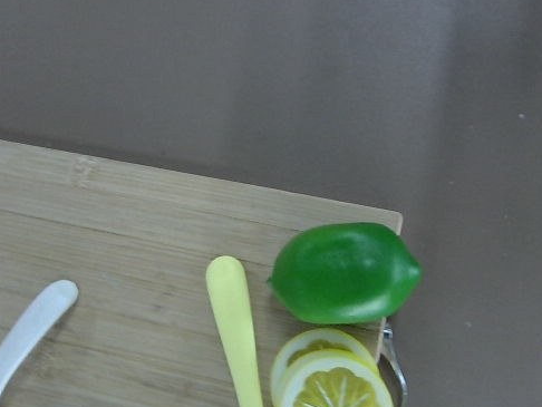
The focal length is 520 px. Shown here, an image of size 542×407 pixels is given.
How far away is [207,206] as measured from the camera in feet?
0.974

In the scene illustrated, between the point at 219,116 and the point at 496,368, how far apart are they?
0.697 ft

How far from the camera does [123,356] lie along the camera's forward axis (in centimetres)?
30.2

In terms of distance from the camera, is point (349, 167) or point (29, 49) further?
point (29, 49)

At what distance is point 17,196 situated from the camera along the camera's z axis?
32.1 centimetres

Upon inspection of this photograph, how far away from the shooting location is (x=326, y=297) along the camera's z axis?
0.776 feet

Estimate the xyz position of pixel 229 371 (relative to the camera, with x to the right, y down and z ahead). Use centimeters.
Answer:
(-2.3, 9.3, 28.8)

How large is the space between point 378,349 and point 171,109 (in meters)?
0.185

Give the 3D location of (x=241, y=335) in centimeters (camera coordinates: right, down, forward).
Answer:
(-1.6, 7.1, 28.0)

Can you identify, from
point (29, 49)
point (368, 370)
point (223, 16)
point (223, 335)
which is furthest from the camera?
point (29, 49)

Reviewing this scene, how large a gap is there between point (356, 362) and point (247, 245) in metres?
0.086

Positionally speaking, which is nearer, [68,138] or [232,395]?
[232,395]

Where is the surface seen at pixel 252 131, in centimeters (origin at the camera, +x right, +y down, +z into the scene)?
(-1.1, -4.3, 30.7)

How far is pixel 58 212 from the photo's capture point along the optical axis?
0.315m

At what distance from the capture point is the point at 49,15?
0.337 m

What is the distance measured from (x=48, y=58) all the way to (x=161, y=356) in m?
0.199

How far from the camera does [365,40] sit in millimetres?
297

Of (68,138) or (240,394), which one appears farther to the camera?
(68,138)

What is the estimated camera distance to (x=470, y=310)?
27.8 centimetres

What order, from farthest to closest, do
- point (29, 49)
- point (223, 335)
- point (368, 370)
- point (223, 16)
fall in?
point (29, 49) → point (223, 16) → point (223, 335) → point (368, 370)

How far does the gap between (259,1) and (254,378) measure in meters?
0.218

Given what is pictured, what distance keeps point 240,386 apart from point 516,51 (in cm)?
23.9

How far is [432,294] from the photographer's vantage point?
0.283m
